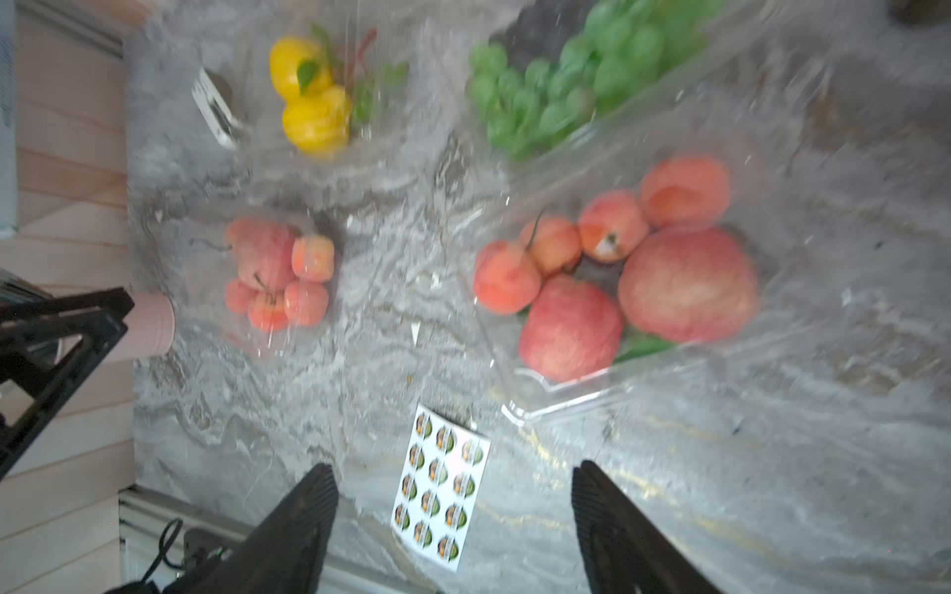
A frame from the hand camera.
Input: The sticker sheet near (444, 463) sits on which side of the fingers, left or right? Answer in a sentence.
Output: From the hand's current position, the sticker sheet near (444, 463) is to the left.
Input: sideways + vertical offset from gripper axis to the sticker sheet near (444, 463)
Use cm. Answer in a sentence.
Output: The in-plane displacement from the gripper axis to the sticker sheet near (444, 463) amounts to 1.3 centimeters to the left and 17.8 centimeters down.
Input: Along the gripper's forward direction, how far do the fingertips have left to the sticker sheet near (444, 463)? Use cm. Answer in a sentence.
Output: The forward offset of the sticker sheet near (444, 463) from the gripper's fingertips along the tool axis is 14.5 centimeters.
